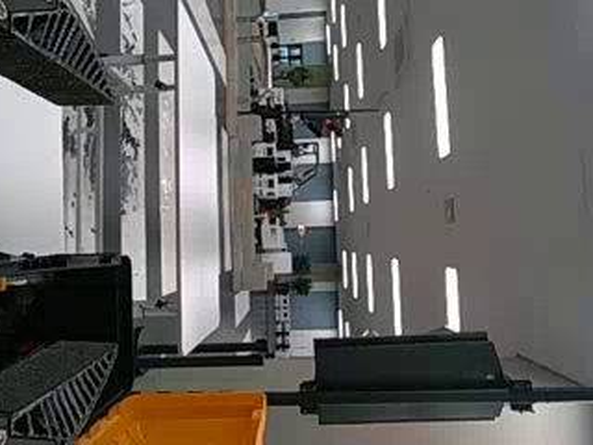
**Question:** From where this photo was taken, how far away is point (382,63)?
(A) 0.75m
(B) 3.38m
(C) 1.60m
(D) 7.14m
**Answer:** (D) 7.14m

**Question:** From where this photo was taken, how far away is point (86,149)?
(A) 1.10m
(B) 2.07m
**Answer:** (B) 2.07m

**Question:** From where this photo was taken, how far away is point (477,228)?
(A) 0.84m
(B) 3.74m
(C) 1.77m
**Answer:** (B) 3.74m

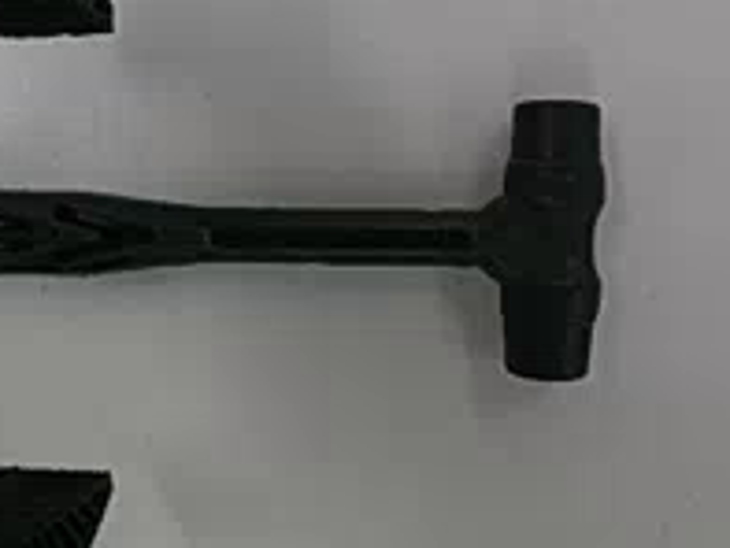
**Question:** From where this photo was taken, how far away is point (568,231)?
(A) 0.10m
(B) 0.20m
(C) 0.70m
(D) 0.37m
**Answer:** (B) 0.20m

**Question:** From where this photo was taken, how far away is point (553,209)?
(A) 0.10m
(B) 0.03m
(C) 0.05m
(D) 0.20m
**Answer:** (D) 0.20m

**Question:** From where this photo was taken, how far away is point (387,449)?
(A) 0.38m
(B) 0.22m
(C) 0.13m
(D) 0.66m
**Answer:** (B) 0.22m

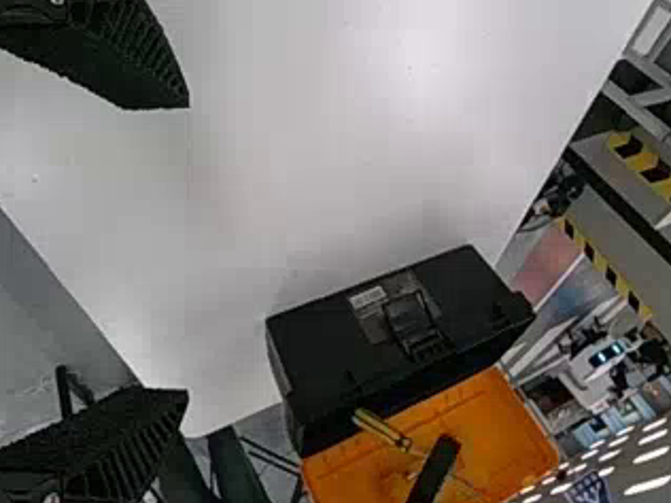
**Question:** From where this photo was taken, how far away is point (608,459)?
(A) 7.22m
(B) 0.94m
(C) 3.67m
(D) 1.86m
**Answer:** (A) 7.22m

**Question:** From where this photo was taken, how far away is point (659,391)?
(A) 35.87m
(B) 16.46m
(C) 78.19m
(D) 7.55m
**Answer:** (D) 7.55m

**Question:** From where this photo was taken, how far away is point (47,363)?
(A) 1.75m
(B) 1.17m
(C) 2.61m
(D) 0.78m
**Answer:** (A) 1.75m

